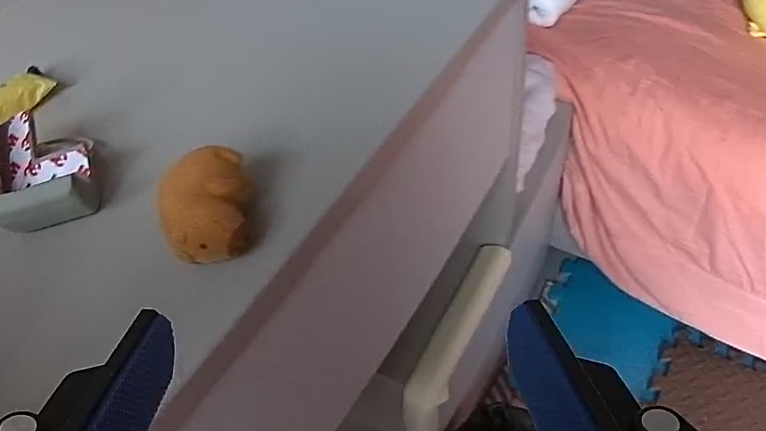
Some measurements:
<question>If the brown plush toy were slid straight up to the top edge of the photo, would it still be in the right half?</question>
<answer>no</answer>
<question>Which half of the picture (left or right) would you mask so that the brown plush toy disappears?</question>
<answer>left</answer>
